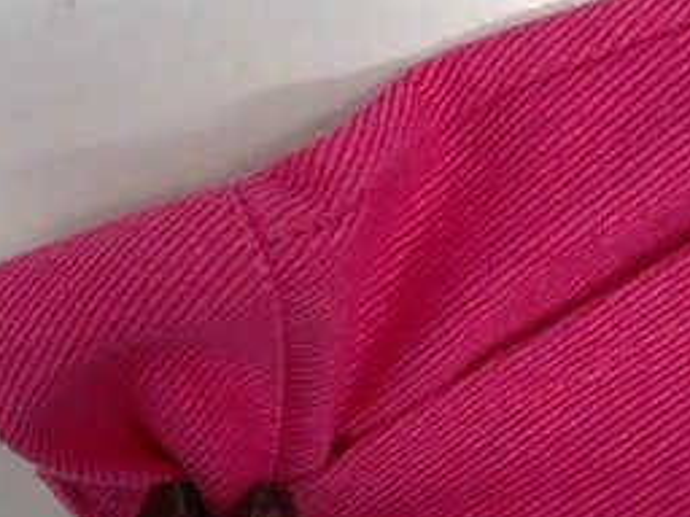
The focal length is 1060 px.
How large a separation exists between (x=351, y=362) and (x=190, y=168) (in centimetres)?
3.4

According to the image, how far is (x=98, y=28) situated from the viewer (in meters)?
0.141

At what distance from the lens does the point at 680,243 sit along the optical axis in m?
0.138

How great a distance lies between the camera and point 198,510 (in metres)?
0.127

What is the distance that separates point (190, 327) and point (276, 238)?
15 millimetres

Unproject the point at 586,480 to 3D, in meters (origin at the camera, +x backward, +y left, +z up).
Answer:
(-0.138, -0.031, -0.029)

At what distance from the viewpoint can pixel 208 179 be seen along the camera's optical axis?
0.144m

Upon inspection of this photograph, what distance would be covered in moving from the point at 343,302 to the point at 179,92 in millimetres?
36

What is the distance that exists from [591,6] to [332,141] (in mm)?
35

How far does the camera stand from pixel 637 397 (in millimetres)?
137

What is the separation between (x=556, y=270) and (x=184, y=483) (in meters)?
0.055

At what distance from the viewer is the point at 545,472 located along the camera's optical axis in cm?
13.8

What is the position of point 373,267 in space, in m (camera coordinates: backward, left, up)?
(-0.136, -0.003, -0.001)

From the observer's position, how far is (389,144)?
0.133 m

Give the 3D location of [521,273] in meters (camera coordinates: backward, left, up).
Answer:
(-0.137, -0.022, -0.002)

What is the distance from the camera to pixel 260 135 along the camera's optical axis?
0.467ft

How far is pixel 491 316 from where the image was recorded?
0.138m

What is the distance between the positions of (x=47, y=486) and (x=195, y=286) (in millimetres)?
52
